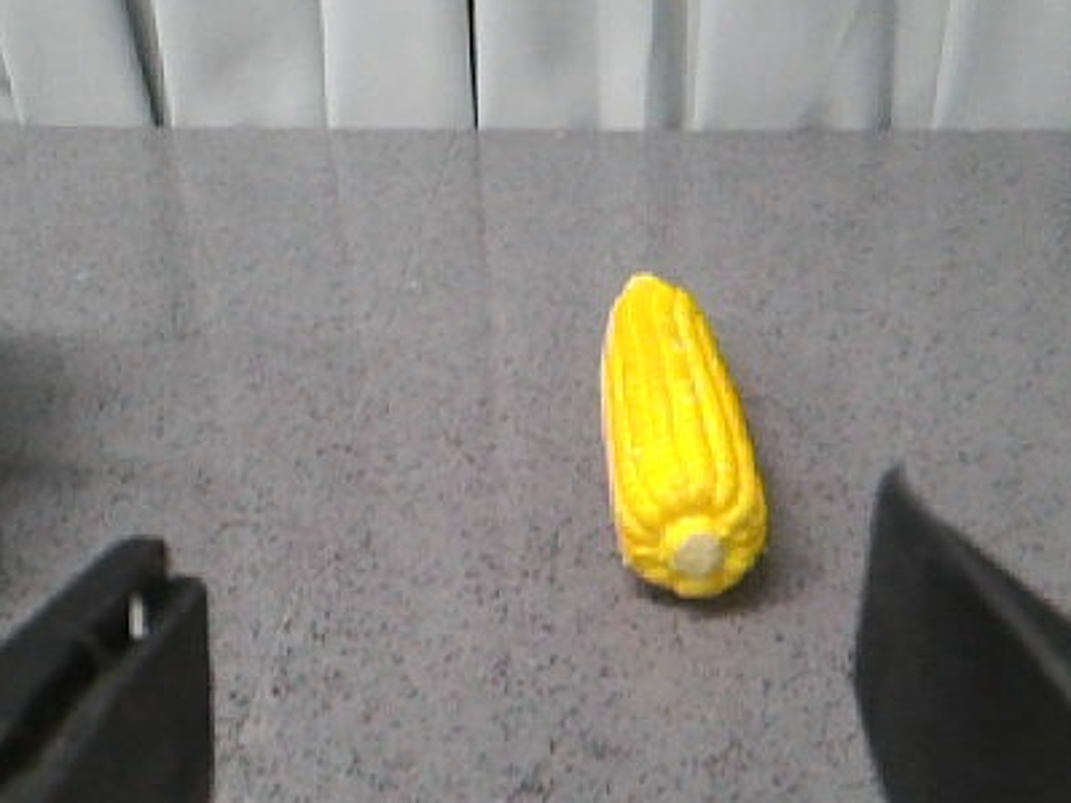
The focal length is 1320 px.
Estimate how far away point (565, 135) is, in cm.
78.6
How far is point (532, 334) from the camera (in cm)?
57.5
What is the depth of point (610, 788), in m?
0.356
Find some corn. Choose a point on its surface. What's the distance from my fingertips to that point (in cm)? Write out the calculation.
Where the fingertips would meet: pixel (533, 621), depth ≈ 11.7 cm
Corn: pixel (683, 471), depth ≈ 40.6 cm
Ahead = object depth − fingertip depth = 40.6 − 11.7 = 28.9 cm
Right of the fingertips ≈ 5.3 cm
Down from the fingertips ≈ 3.3 cm
Distance = √(ahead² + right² + down²) = √(28.9² + 5.3² + 3.3²) = 29.6 cm
